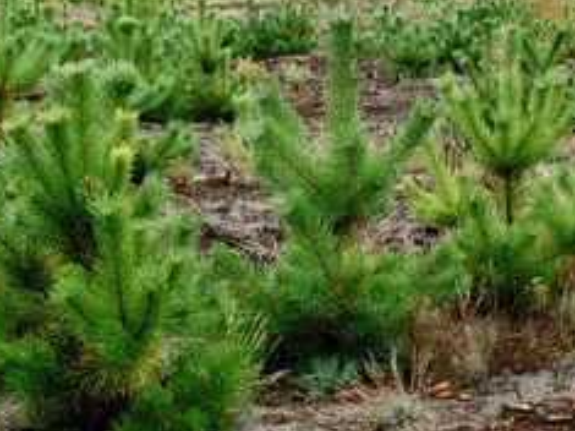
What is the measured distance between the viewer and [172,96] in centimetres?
737

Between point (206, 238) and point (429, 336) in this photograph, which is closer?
point (429, 336)

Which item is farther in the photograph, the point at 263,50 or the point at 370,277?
the point at 263,50

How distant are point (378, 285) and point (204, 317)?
2.65 feet

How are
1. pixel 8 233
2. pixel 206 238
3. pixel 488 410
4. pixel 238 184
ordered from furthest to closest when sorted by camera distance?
pixel 238 184
pixel 206 238
pixel 488 410
pixel 8 233

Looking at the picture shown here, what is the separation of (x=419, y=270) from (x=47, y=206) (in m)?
1.50

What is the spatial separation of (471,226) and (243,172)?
2.46 metres

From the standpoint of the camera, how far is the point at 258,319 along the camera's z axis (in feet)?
12.3

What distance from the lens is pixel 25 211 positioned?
2947 mm

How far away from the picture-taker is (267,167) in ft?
11.9

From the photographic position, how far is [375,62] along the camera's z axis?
500 inches

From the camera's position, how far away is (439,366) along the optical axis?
3901 millimetres

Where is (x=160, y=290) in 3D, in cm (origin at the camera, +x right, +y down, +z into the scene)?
(-33, 19, 269)

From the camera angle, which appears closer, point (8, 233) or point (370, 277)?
point (8, 233)

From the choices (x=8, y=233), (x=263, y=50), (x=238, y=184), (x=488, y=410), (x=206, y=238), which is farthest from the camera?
(x=263, y=50)

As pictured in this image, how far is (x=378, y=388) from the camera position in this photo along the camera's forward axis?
11.7 feet

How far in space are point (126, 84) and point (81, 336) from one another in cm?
97

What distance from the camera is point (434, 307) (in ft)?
14.1

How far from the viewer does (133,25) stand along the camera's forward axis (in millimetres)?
6702

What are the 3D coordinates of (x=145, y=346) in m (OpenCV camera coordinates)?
(-0.39, 0.36, 2.84)

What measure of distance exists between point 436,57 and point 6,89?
7.05 m

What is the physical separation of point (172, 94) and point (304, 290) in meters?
3.94

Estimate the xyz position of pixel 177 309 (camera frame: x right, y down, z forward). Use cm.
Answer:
(-31, 26, 287)
